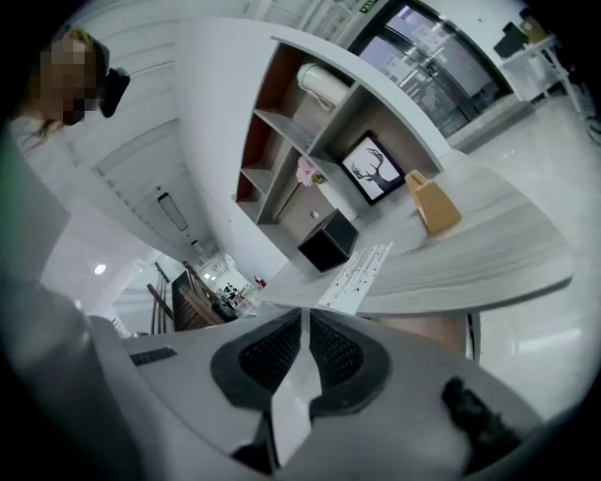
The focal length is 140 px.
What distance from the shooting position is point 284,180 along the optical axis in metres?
0.630

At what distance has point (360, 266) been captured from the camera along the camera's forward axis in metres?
0.225

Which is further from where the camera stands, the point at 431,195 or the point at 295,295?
the point at 295,295

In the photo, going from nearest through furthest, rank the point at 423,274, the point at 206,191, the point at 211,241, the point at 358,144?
the point at 423,274 → the point at 358,144 → the point at 206,191 → the point at 211,241

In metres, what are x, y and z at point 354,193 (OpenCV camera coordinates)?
(0.169, -0.159, 0.446)

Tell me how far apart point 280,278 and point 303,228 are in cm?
33.7

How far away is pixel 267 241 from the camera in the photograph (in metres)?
1.505

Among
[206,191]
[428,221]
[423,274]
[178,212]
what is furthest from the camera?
[178,212]

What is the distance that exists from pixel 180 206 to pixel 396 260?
342.3 cm

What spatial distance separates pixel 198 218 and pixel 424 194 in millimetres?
3985

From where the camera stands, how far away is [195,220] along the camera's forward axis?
9.667 ft

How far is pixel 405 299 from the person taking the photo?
0.363ft

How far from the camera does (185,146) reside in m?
1.324

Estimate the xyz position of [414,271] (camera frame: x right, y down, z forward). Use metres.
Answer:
(0.117, 0.033, 0.126)

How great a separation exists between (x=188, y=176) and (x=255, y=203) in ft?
6.928

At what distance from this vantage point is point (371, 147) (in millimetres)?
372

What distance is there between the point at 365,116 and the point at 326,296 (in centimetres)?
50.6

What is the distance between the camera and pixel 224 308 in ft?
9.761

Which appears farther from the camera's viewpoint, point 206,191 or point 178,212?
point 178,212

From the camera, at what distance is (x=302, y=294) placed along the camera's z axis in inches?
12.27

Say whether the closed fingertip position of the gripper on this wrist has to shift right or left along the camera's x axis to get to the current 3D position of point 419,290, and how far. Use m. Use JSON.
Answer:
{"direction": "right", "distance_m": 0.113}

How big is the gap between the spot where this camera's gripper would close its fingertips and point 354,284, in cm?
12.3

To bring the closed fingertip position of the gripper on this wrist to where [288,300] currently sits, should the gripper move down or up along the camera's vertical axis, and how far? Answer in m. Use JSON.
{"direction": "down", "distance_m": 0.100}

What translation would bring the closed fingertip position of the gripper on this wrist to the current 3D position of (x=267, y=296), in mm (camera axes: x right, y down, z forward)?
(-149, 183, 457)

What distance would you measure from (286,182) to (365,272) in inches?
24.15

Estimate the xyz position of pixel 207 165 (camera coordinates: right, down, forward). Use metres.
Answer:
(-1.057, -0.814, 1.261)

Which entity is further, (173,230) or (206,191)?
(173,230)
